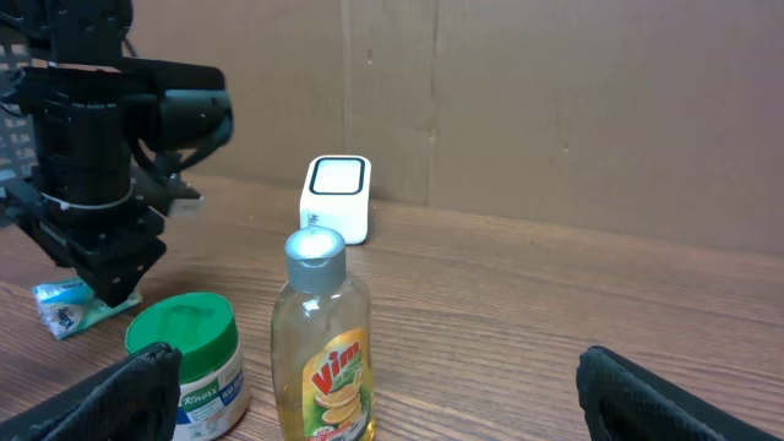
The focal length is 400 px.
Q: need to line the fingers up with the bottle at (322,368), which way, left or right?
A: left
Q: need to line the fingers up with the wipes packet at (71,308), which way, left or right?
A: left
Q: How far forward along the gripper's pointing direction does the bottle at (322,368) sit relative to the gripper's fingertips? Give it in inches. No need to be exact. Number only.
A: 4
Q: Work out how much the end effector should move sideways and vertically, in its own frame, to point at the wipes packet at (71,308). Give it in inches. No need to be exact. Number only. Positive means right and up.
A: [-12, -6]
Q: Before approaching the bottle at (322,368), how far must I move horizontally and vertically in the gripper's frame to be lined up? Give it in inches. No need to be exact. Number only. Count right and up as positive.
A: [-1, -4]
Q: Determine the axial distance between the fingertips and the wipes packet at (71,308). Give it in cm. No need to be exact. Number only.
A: 22
